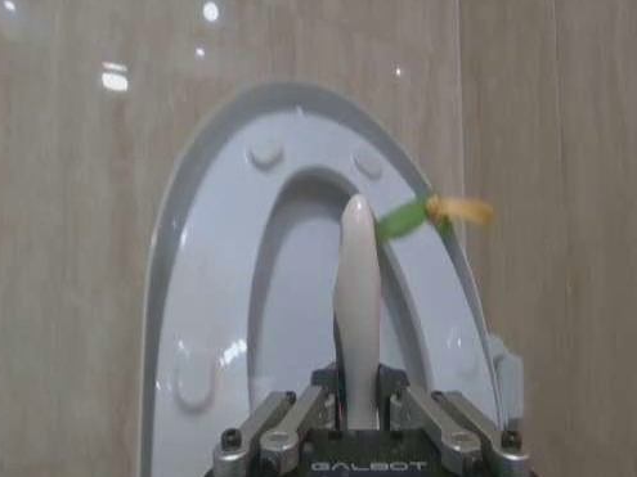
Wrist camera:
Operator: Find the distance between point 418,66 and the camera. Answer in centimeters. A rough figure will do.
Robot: Approximately 106 centimeters.
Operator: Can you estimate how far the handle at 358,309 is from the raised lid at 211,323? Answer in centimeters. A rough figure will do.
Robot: It's about 25 centimeters.
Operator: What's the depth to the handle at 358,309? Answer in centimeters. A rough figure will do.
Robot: 18 centimeters or so.
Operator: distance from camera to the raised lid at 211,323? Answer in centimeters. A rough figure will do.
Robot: The camera is 40 centimeters from the raised lid at 211,323.
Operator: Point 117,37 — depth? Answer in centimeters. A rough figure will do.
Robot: Roughly 76 centimeters.
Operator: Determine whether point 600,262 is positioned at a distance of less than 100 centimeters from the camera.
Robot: Yes
